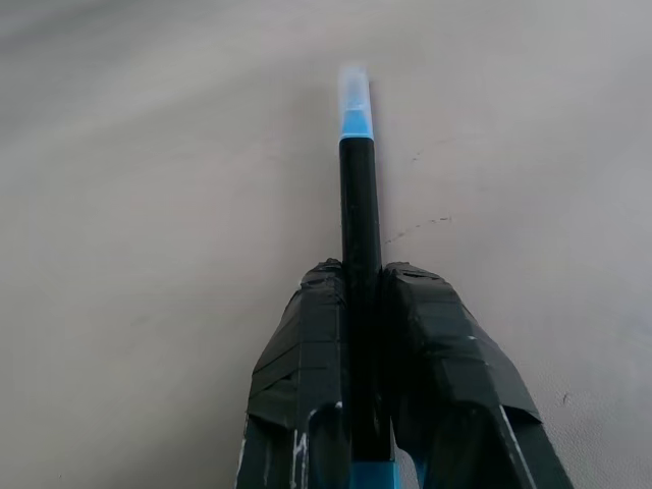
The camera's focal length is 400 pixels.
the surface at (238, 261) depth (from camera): 98 mm
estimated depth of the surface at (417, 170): 111 mm
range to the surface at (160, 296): 97 mm
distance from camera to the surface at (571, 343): 87 mm
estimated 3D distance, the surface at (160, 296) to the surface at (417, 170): 74 mm
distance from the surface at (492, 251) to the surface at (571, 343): 26 mm
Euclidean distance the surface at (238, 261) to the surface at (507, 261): 65 mm
